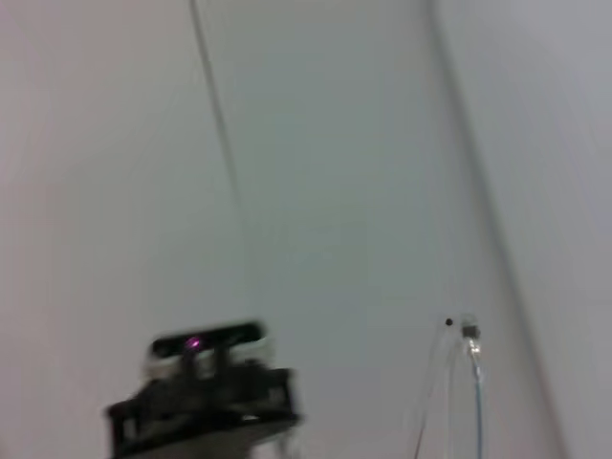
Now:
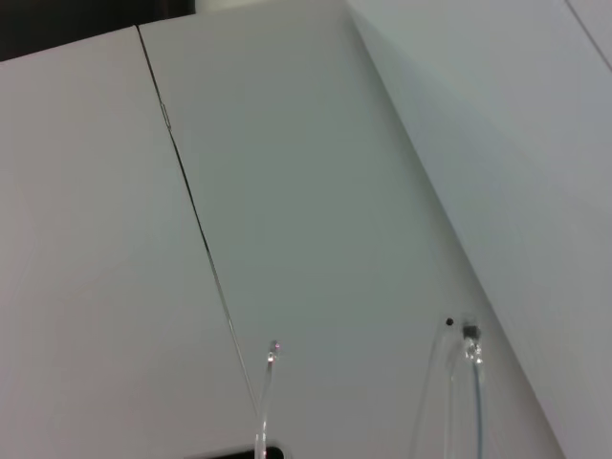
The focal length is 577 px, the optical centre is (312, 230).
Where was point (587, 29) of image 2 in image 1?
out of view
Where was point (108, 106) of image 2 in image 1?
out of view
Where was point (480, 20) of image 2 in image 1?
out of view
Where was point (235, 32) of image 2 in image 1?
out of view
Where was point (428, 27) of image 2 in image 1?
out of view
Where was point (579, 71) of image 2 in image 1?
out of view
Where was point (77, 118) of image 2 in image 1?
out of view
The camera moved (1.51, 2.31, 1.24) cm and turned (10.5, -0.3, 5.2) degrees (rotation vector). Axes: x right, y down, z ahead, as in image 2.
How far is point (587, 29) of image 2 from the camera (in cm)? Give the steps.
Match in image 1: out of view, so can't triangulate
Depth: about 51.7 cm
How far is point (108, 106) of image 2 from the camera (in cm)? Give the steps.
Match in image 1: out of view, so can't triangulate
Depth: about 81.3 cm
